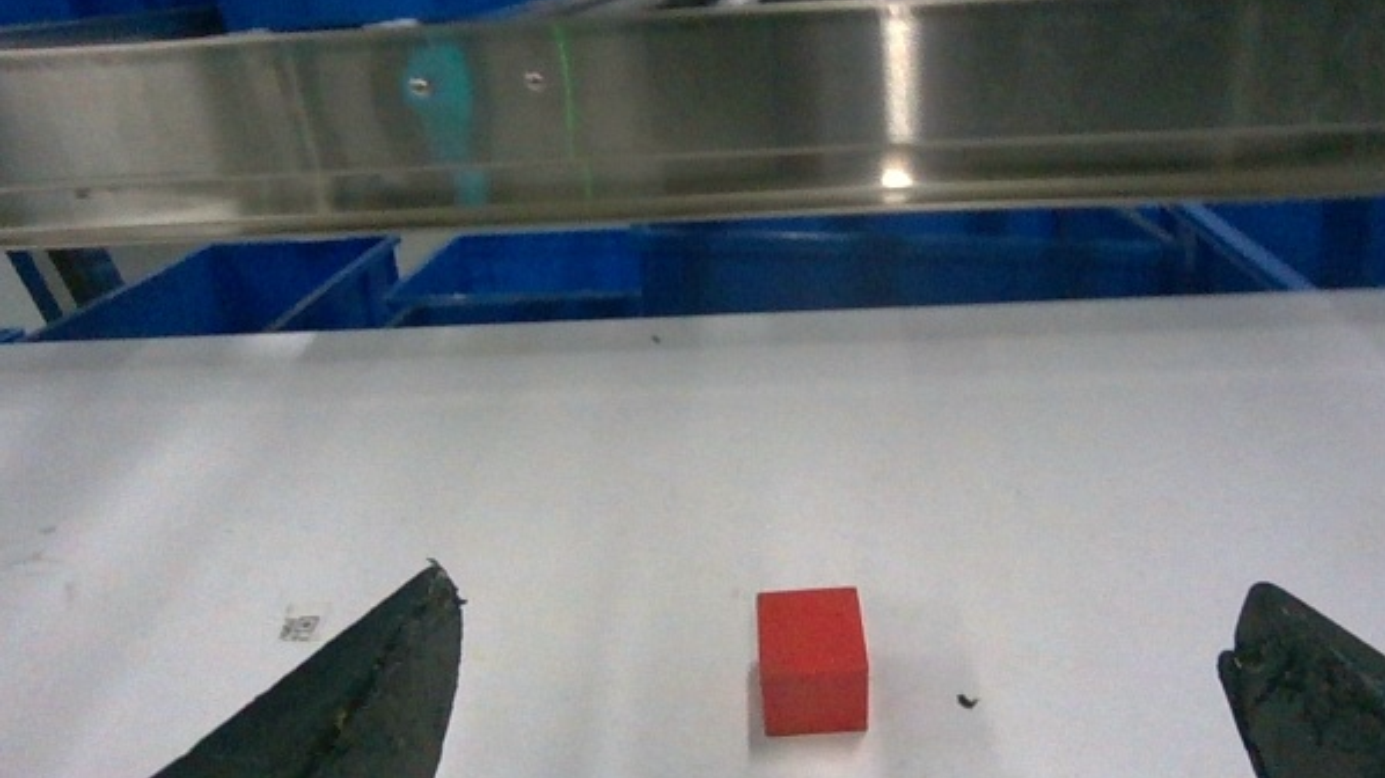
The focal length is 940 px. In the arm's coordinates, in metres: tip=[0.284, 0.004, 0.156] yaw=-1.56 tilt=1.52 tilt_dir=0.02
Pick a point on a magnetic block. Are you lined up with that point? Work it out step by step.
Magnetic block: at (811, 658)
Spot straight below the gripper: below the image
Gap right in the image ≈ -0.006 m
Gap up in the image ≈ 0.132 m
Image right, in the arm's axes = (cos(yaw), sin(yaw)) = (cos(-1.56), sin(-1.56)) = (0.011, -1.000)
Image up, in the arm's axes = (-sin(yaw), cos(yaw)) = (1.000, 0.011)
Move = gap right · image right + gap up · image up = -0.006 · (0.011, -1.000) + 0.132 · (1.000, 0.011) = (0.132, 0.007) m
New position = tip + move = (0.284, 0.004) + (0.132, 0.007) = (0.416, 0.011) m
Distance to move = √(0.132² + 0.007²) = 0.132 m
Lined up (within 0.02 m)? 0.132 ≥ 0.02, so no
